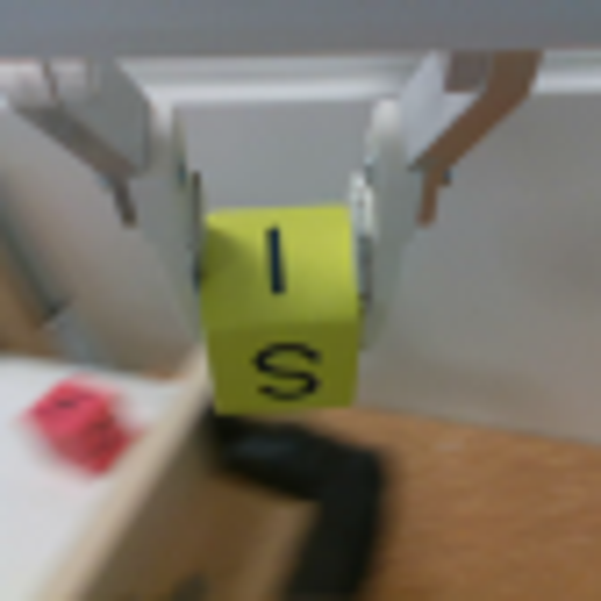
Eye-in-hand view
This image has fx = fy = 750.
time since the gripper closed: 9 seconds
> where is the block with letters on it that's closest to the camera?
it's held between the two gripper fingers.
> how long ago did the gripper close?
the gripper closed 9 seconds ago.
> I want to know how far the surface at (175, 375) is from the camera.
It's 50.5 centimeters away.
> If you measured from the camera, would the surface at (575, 361) or the surface at (10, 311) be closer?
the surface at (575, 361)
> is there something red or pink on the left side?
yes, there is
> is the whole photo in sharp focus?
no, the background is quite blurry while the thing in the gripper is clearer.
> The yellow block at (282, 311) is how far from the surface at (575, 361)?
Estimated: 24.9 centimeters.
> Could you estimate how far the yellow block at (282, 311) is from the camera?
Maybe 18.7 centimeters.
